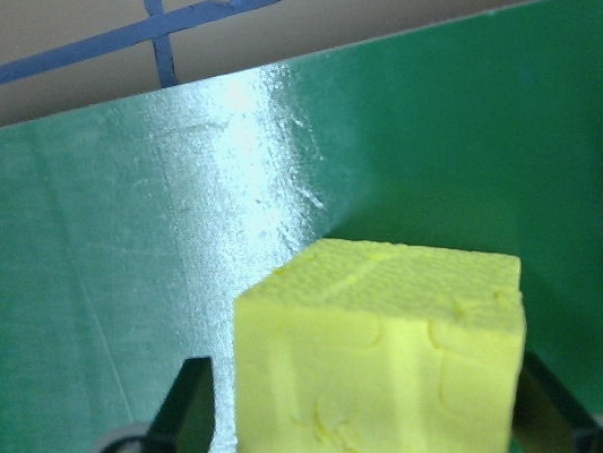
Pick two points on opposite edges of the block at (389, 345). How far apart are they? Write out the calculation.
True span ≈ 6.3 cm
Edge pixels: (233, 345), (524, 345)
Span in pixels = 524 - 233 = 291 px
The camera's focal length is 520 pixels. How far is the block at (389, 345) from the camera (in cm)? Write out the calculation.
Distance = focal length * true span / span in pixels = 520 * 6.3 / 291 = 11.3 cm
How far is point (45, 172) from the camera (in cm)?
19.4
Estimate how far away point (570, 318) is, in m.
0.14
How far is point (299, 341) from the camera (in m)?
0.12
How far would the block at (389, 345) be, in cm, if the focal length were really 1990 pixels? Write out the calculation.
Distance = focal length * true span / span in pixels = 1990 * 6.3 / 291 = 43.1 cm
